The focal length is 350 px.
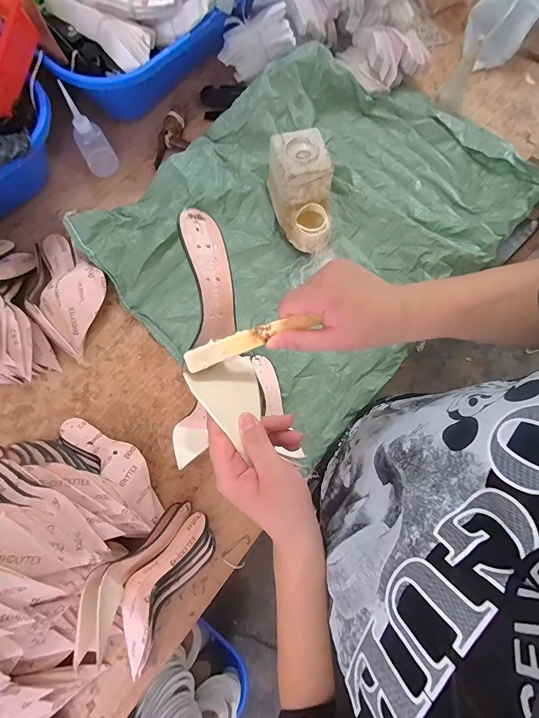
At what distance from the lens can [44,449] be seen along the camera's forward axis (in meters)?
0.585

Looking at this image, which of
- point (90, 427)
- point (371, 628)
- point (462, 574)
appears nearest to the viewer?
point (462, 574)

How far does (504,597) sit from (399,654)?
71 millimetres

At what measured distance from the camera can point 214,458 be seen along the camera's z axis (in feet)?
0.967

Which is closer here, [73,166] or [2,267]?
[2,267]

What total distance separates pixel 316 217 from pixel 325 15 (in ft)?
1.555

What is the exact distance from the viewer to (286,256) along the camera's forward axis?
2.417 feet

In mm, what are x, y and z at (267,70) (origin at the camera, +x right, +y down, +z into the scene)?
(-4, -604, 724)

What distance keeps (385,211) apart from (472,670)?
2.424 ft

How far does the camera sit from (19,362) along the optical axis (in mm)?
621

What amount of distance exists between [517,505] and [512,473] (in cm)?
1.9

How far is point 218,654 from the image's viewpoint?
1.074 meters

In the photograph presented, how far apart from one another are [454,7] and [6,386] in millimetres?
1388

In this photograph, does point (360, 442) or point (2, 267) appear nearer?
point (360, 442)

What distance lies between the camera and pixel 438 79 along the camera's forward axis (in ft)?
2.840

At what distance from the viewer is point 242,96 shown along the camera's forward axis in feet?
2.439

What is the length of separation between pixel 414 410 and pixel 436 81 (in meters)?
0.930

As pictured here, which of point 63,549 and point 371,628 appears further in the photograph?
point 63,549

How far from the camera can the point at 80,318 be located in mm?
657

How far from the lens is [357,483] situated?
36.0cm

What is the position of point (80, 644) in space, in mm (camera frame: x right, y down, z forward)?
(-253, 382, 462)

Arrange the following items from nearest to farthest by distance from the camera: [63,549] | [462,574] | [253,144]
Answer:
1. [462,574]
2. [63,549]
3. [253,144]

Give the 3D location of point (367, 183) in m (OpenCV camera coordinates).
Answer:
(0.223, -0.399, 0.785)
